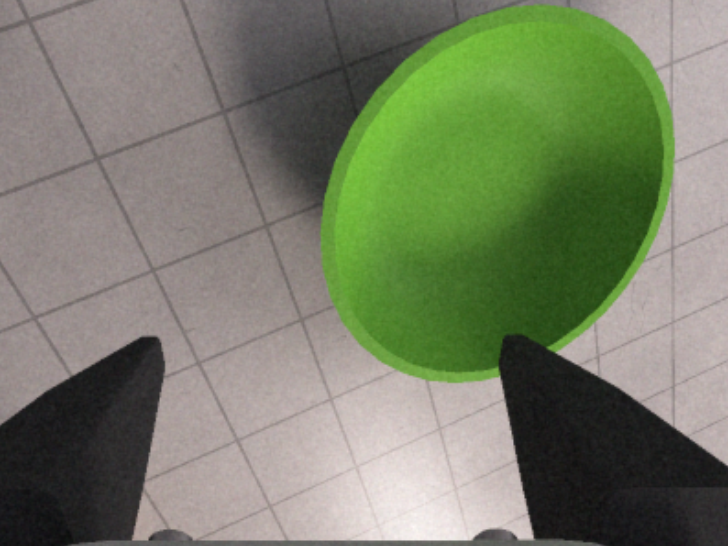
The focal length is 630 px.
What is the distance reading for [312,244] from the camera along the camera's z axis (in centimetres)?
15.2

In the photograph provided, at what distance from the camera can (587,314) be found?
16.3 centimetres

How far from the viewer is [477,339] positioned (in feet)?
0.53

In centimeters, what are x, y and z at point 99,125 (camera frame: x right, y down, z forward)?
(-5.3, -3.0, 12.4)

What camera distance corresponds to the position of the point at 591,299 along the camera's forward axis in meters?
0.16

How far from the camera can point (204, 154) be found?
5.27 inches

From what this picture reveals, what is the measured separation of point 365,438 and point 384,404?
0.01m

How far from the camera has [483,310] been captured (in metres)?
0.17

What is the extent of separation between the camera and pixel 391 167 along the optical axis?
146mm

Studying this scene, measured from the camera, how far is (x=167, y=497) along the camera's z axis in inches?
6.62

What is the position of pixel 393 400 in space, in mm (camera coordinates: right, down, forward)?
(8, 37, 181)

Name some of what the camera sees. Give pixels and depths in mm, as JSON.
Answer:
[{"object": "bowl", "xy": [497, 191], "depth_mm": 159}]

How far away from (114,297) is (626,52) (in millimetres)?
121
